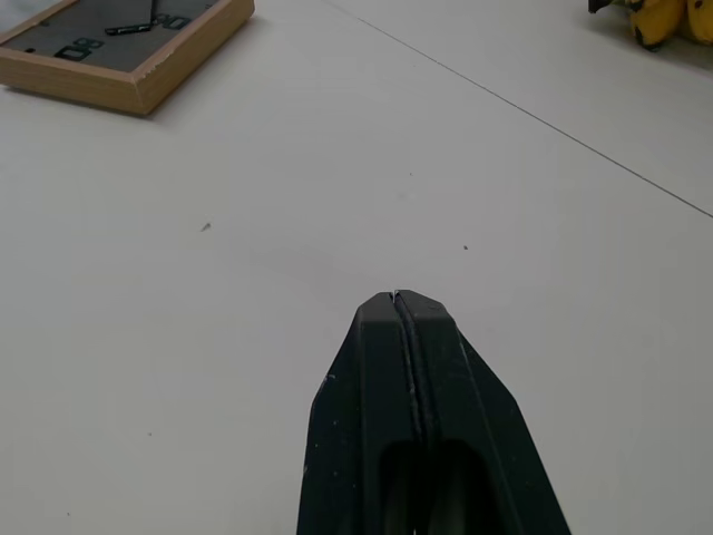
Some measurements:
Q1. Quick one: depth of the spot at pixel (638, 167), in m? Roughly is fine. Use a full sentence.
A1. By my estimate, the spot at pixel (638, 167) is 0.25 m from the camera.

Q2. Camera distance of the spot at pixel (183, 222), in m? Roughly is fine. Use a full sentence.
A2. The distance between the lens and the spot at pixel (183, 222) is 0.21 m.

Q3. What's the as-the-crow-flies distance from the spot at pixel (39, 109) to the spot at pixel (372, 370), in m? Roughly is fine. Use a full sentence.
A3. The distance separating the spot at pixel (39, 109) and the spot at pixel (372, 370) is roughly 0.29 m.

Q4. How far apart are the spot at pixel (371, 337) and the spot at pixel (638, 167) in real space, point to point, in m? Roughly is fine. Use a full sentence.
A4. Measured point to point, the spot at pixel (371, 337) and the spot at pixel (638, 167) are 0.26 m apart.

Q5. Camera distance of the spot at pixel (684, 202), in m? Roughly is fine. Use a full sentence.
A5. From where the picture was taken, the spot at pixel (684, 202) is about 0.24 m away.

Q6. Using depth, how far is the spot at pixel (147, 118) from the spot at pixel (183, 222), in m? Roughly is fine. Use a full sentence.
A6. The distance of the spot at pixel (147, 118) from the spot at pixel (183, 222) is about 0.09 m.

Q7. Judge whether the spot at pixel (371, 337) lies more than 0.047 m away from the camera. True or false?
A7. True

